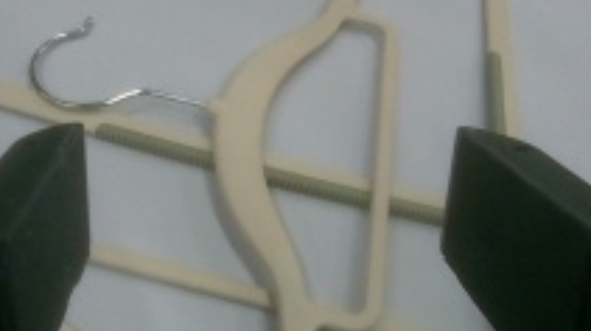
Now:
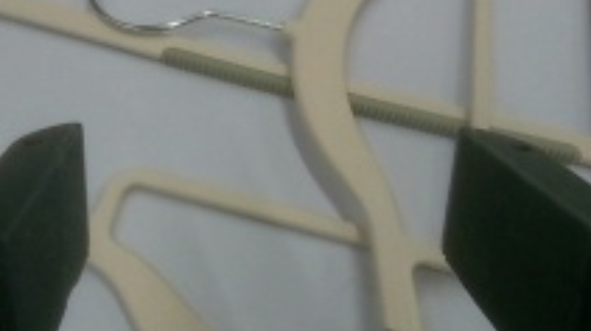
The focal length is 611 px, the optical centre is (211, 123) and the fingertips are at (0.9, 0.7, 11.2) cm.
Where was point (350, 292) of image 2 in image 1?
out of view
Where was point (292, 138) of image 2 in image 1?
[213, 208]
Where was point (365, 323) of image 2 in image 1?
out of view
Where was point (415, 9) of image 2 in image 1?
[329, 86]
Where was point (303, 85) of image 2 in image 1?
[224, 158]
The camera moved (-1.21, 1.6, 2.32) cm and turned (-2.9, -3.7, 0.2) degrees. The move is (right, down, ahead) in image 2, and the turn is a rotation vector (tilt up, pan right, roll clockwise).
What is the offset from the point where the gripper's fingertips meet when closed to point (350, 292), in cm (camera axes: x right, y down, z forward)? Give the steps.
Same point in image 1: out of view, so can't triangulate
Depth ≈ 18.3 cm
Right of the camera = (x - centre x) · depth / focal length = (350 - 211) · 18.3 / 611 = 4.2 cm
Down from the camera = (y - centre y) · depth / focal length = (292 - 123) · 18.3 / 611 = 5.1 cm
From the fingertips = (right, down, depth) - fingertips = (4.2, 5.1, 18.3) - (0.9, 0.7, 11.2) = (3.3, 4.4, 7.1) cm
Between the fingers? no
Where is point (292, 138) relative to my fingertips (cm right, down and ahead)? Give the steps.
Same point in image 1: (213, 208)
Lens distortion: small
With the camera's turn undone = (213, 208) rotated by (2.9, 3.7, -0.2) degrees = (253, 177)
Parallax in x = 253 - 292 = -39 px
Pixels from centre = 253 - 211 = 42 px
Depth = (focal length · move right - pixels from centre · move ahead) / parallax = (611 · (-1.21) - 42 · 2.32) / (-39) = (-739.31 - 97.44) / (-39) = -836.75 / (-39) = 21.5 cm
Right of the camera = (x - centre x) · depth / focal length = (292 - 211) · 21.5 / 611 = 2.9 cm
Down from the camera = (y - centre y) · depth / focal length = (138 - 123) · 21.5 / 611 = 0.5 cm
From the fingertips = (right, down, depth) - fingertips = (2.9, 0.5, 21.5) - (0.9, 0.7, 11.2) = (2.0, -0.2, 10.3) cm
Between the fingers? no
